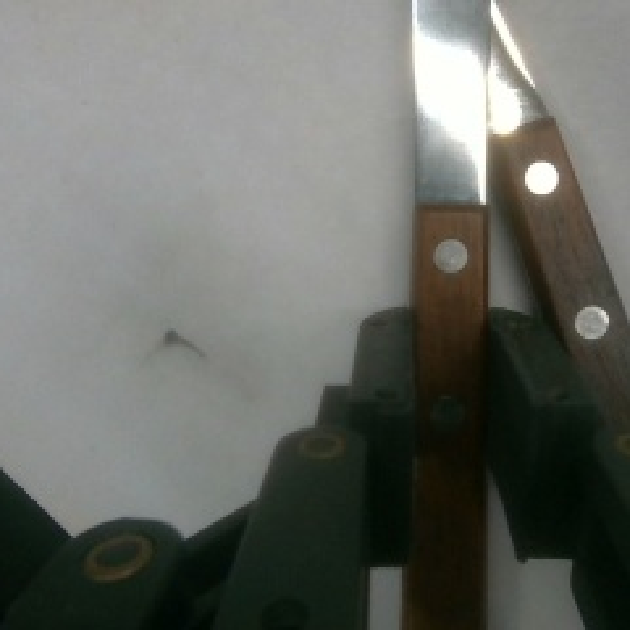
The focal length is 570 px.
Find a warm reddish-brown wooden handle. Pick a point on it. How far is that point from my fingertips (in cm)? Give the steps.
Where the fingertips would meet: pixel (443, 349), depth ≈ 11.2 cm
Warm reddish-brown wooden handle: pixel (555, 229), depth ≈ 10.1 cm
Forward = object depth - fingertip depth = 10.1 - 11.2 = -1.1 cm
Right of the fingertips ≈ 1.9 cm
Down from the fingertips ≈ -2.2 cm
Total distance = √(forward² + right² + down²) = √((-1.1)² + 1.9² + (-2.2)²) = 3.1 cm
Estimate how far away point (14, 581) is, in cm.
11.8
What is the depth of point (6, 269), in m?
0.117
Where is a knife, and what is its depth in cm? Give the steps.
Pixel: (447, 568)
Edge pixels: (416, 314), (484, 315)
Apparent size = √((484 - 416)² + (315 - 314)²) = 68 px
Real size ≈ 1.0 cm
Depth = focal length · real size / apparent size = 570 · 1.0 / 68 = 8.4 cm
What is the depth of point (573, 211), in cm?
10.1
